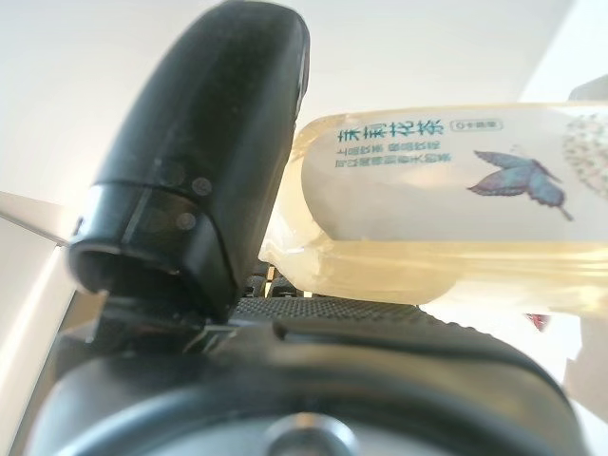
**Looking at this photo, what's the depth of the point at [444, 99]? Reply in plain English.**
The range from the camera to the point at [444, 99] is 23.4 centimeters.

